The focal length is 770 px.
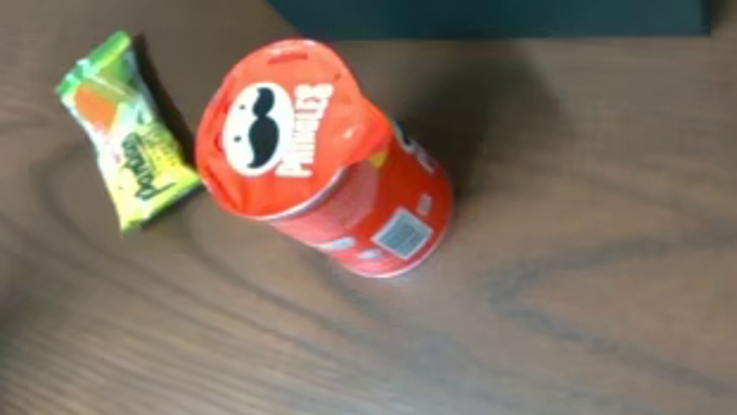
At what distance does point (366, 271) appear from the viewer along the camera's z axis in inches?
13.74

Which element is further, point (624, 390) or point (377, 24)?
point (377, 24)

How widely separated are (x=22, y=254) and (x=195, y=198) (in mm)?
127

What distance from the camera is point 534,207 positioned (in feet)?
1.107

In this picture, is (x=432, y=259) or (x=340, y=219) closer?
(x=340, y=219)

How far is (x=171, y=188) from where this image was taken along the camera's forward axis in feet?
1.356

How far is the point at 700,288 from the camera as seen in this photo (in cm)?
29.7

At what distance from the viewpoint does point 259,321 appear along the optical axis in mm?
382

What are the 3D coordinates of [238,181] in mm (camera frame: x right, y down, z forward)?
(-48, -9, 286)

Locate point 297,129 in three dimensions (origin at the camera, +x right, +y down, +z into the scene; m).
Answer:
(-0.026, -0.029, 0.284)

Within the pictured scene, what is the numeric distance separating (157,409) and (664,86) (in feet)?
0.948

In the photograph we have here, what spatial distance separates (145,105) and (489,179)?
0.205 m

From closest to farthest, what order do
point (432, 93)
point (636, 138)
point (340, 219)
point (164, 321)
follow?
point (340, 219) < point (636, 138) < point (432, 93) < point (164, 321)

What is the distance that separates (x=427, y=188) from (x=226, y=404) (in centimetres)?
14.9

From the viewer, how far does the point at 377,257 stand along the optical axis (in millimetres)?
332

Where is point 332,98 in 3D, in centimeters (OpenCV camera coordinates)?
(-1.2, -3.9, 27.9)

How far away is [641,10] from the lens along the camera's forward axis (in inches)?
12.39

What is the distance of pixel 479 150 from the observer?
1.173 ft

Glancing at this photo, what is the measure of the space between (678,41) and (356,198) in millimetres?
163

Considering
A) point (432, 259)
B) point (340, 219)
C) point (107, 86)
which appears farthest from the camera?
point (107, 86)

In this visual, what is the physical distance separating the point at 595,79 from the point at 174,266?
0.776 ft

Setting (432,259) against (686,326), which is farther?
(432,259)

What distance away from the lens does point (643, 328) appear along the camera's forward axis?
302mm
